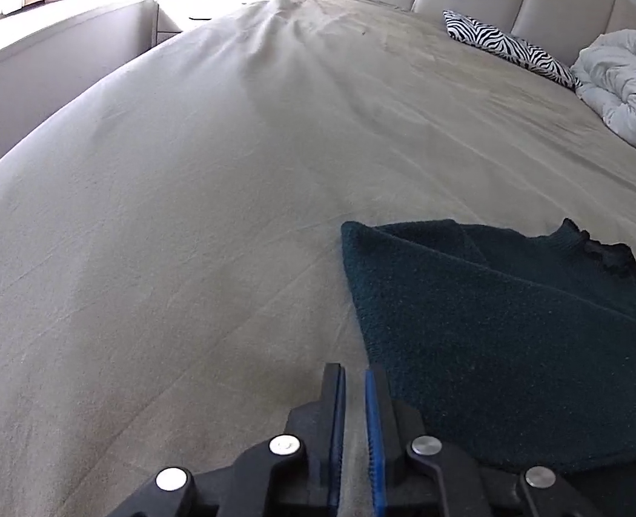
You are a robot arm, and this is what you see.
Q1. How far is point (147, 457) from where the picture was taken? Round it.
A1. 0.11 m

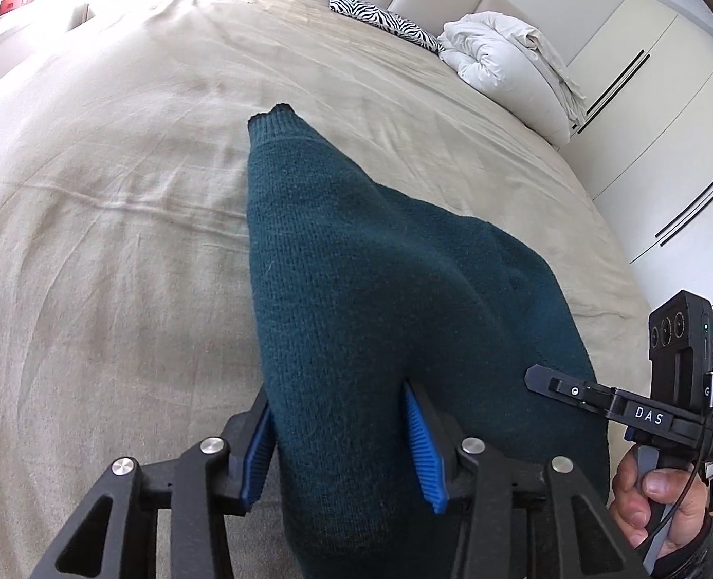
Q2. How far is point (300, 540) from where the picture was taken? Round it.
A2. 0.07 m

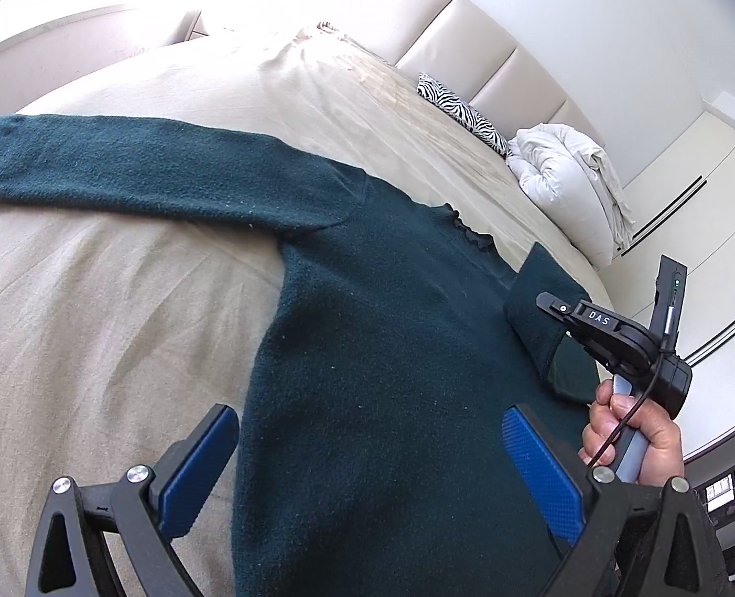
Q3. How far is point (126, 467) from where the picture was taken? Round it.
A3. 0.09 m

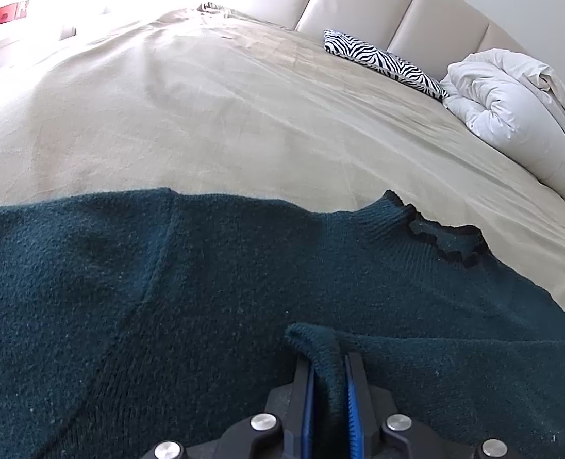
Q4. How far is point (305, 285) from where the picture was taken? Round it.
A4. 0.14 m

